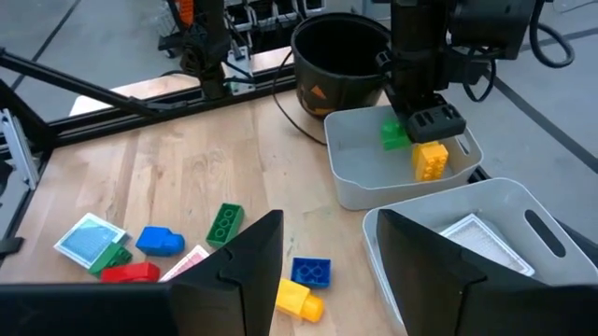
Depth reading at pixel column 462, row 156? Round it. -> 16 inches
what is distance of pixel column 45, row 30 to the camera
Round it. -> 123 inches
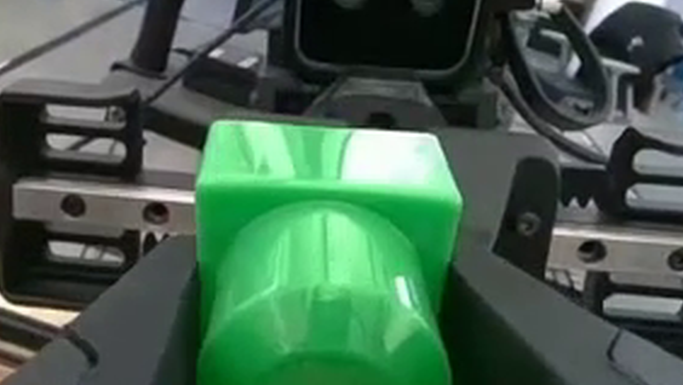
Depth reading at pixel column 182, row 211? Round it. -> 7 inches
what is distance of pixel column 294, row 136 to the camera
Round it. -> 4 inches
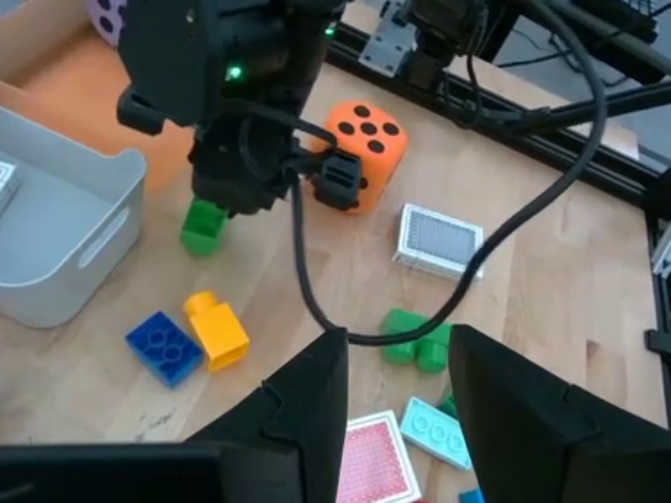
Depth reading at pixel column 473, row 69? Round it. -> 25 inches
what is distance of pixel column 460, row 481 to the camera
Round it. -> 14 inches
